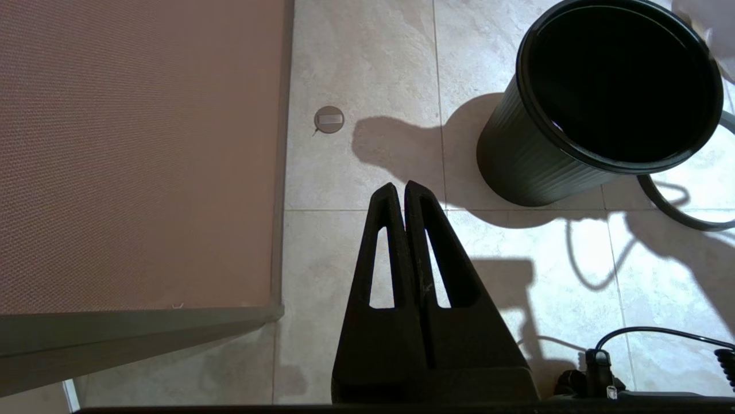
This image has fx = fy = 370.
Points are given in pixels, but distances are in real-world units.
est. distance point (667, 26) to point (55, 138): 0.679 m.
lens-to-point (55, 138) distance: 0.213 m.
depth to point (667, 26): 0.499 m.
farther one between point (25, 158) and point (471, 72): Point (471, 72).
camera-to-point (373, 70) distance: 0.781 m.
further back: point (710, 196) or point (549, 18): Point (710, 196).
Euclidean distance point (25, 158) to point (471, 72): 0.758 m.
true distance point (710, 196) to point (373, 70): 0.712 m.
